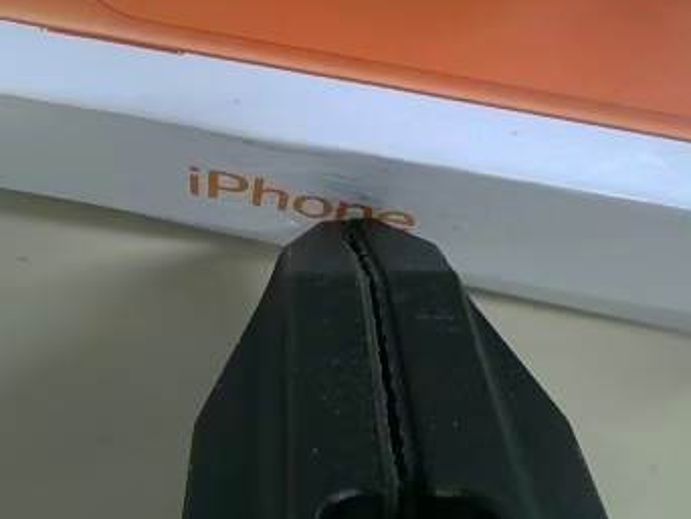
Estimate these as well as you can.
### How far is the surface at (489, 344) from where the picture was taken? In cm, please.
7.2

### How far is the surface at (168, 140) from where the picture was taken? In cm, please.
8.8

### How far is the surface at (320, 414) from where the picture was taken? In cm, please.
6.3

### How far is the surface at (360, 267) from where the picture was taken? In cm, please.
7.8

